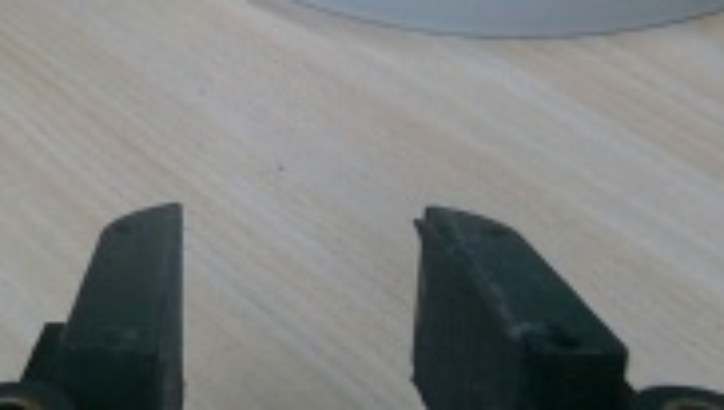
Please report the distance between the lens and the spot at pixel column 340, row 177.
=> 16.3cm
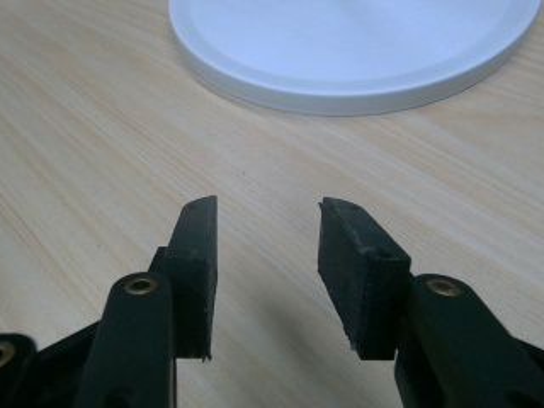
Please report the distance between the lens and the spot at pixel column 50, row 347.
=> 6.1cm
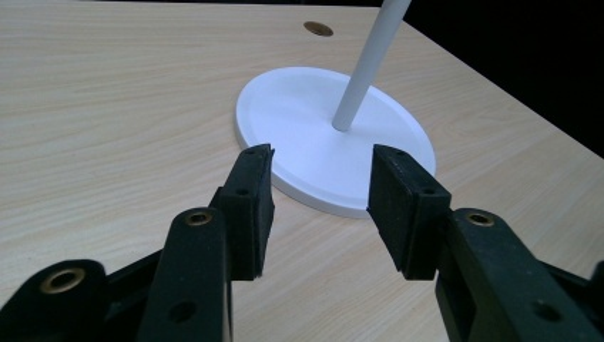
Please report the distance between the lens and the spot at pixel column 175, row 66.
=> 32.8cm
